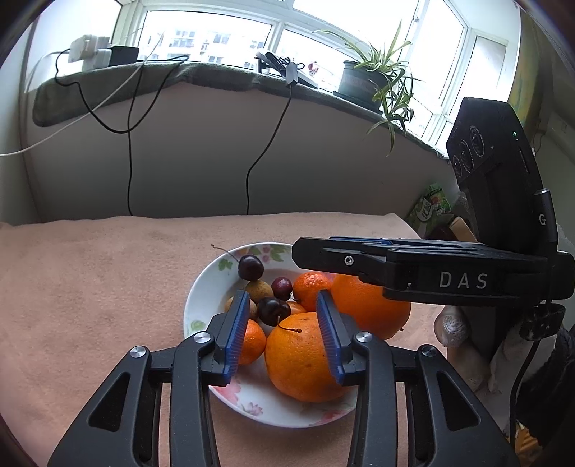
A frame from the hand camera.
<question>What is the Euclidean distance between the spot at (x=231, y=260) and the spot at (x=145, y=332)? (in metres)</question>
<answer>0.104 m</answer>
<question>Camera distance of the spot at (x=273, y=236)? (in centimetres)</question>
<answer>28.6 cm</answer>
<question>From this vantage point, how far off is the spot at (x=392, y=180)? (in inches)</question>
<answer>23.5 in</answer>
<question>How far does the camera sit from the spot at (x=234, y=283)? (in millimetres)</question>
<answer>196 mm</answer>
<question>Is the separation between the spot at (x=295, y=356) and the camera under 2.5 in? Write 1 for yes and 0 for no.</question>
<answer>0</answer>
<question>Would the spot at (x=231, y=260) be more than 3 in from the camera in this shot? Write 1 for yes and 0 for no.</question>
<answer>1</answer>
